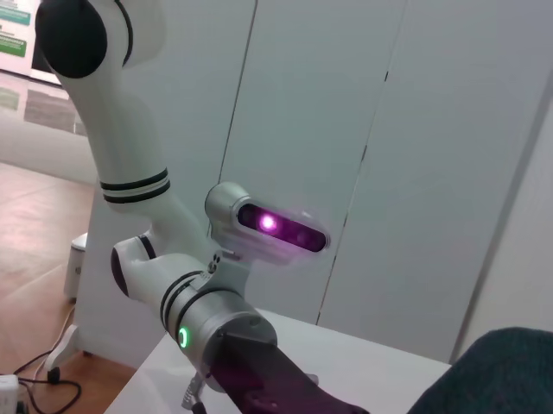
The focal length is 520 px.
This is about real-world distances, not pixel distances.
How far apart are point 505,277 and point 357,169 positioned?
436mm

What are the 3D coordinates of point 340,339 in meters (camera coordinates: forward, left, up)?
(0.715, -0.080, -0.178)

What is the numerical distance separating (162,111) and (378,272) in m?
0.768

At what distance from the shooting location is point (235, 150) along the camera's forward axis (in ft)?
4.826

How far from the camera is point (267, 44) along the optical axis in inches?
53.42

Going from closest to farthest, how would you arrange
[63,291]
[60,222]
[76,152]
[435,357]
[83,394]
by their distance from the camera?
[435,357] < [83,394] < [63,291] < [60,222] < [76,152]

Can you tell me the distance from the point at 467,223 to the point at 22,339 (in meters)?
1.710

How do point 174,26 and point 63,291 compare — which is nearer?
point 174,26

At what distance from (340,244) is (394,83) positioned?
17.47 inches

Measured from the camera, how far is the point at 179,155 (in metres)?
1.546

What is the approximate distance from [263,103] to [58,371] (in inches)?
46.95

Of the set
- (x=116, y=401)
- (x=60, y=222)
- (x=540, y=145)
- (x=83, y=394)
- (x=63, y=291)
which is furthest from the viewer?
(x=60, y=222)

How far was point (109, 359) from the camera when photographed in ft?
6.084

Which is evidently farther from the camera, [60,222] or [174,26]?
[60,222]

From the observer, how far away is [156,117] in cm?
153.3

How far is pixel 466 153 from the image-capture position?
126.4 centimetres

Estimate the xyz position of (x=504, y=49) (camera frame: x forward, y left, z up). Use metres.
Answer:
(1.179, -0.495, 0.357)

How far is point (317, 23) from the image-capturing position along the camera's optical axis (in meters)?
1.300

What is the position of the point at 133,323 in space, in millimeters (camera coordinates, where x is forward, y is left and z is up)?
(1779, 503, -390)

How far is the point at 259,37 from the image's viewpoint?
4.457 ft

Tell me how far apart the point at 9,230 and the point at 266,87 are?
2.309m

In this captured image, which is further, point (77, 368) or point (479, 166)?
point (77, 368)

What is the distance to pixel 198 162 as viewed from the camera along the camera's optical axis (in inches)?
60.24
